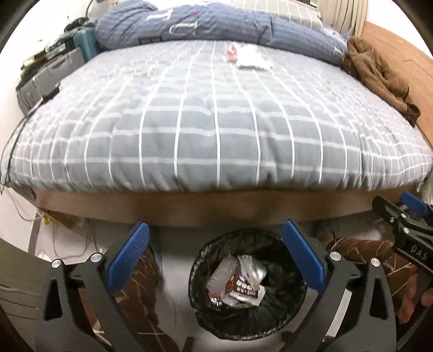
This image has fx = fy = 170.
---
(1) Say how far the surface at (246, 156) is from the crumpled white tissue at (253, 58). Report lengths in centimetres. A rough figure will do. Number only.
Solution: 30
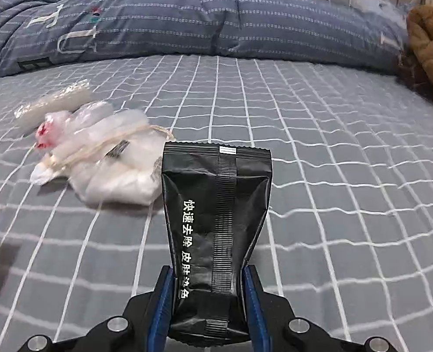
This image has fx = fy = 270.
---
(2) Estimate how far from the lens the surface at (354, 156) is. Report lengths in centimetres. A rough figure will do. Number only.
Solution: 30
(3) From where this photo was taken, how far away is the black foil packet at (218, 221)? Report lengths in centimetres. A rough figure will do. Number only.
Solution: 13
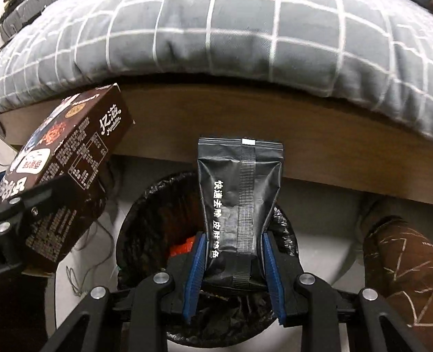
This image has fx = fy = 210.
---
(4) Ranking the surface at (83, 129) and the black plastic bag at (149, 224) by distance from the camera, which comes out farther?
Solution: black plastic bag at (149, 224)
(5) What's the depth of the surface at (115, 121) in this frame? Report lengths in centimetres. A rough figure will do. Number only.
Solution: 16
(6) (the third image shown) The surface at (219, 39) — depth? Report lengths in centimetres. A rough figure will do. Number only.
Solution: 13
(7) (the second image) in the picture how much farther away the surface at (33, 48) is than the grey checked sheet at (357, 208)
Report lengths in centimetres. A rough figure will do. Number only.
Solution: 43
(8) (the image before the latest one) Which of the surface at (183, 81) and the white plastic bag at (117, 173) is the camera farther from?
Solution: surface at (183, 81)
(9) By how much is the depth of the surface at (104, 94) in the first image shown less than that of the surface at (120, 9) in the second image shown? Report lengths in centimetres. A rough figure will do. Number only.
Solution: 37
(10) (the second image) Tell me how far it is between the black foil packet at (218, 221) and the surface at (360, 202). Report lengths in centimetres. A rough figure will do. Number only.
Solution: 18
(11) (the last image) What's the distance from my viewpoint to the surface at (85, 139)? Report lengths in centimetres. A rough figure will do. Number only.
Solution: 13
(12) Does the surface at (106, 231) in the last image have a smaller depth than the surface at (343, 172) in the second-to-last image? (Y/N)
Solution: N
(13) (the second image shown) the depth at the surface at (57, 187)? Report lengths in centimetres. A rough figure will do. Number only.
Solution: 25
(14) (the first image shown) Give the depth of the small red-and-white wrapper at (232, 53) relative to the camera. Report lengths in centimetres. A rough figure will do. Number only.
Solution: 33
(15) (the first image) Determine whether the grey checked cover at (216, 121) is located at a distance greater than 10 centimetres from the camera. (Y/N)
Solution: Y
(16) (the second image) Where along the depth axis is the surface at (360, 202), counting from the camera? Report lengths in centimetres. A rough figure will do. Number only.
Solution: 24
